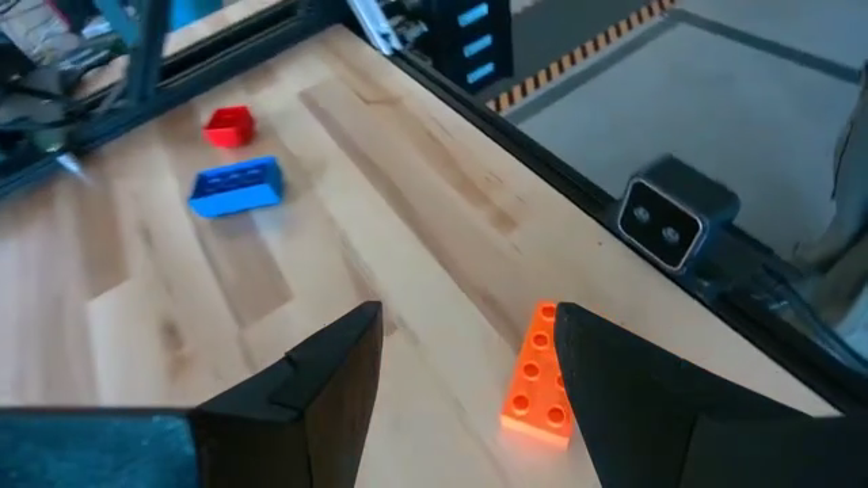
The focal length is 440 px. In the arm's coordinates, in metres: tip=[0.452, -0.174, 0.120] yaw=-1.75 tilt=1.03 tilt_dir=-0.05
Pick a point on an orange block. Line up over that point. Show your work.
Orange block: pixel (537, 412)
Going straight down, the gripper lands at: (517, 452)
Gap right in the picture ≈ 0.012 m
Gap up in the picture ≈ 0.014 m
Picture right, in the arm's axes = (cos(yaw), sin(yaw)) = (cos(-1.75), sin(-1.75)) = (-0.178, -0.984)
Picture up, in the arm's axes = (-sin(yaw), cos(yaw)) = (0.984, -0.178)
Move = gap right * picture right + gap up * picture up = 0.012 * (-0.178, -0.984) + 0.014 * (0.984, -0.178) = (0.012, -0.014) m
Goal = tip + move = (0.452, -0.174) + (0.012, -0.014) = (0.464, -0.188) m
Length of the move = sqrt(0.012^2 + (-0.014)^2) = 0.018 m
Lined up before the move (within 0.02 m)? 0.018 < 0.02, so yes
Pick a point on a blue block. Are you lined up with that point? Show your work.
Blue block: pixel (239, 187)
Going straight down, the gripper lands at: (517, 452)
Gap right in the picture ≈ -0.187 m
Gap up in the picture ≈ 0.189 m
Picture right, in the arm's axes = (cos(yaw), sin(yaw)) = (cos(-1.75), sin(-1.75)) = (-0.178, -0.984)
Picture up, in the arm's axes = (-sin(yaw), cos(yaw)) = (0.984, -0.178)
Move = gap right * picture right + gap up * picture up = -0.187 * (-0.178, -0.984) + 0.189 * (0.984, -0.178) = (0.219, 0.150) m
Goal = tip + move = (0.452, -0.174) + (0.219, 0.150) = (0.671, -0.024) m
Length of the move = sqrt(0.219^2 + 0.150^2) = 0.265 m
Lined up (within 0.02 m)? 0.265 >= 0.02, so no
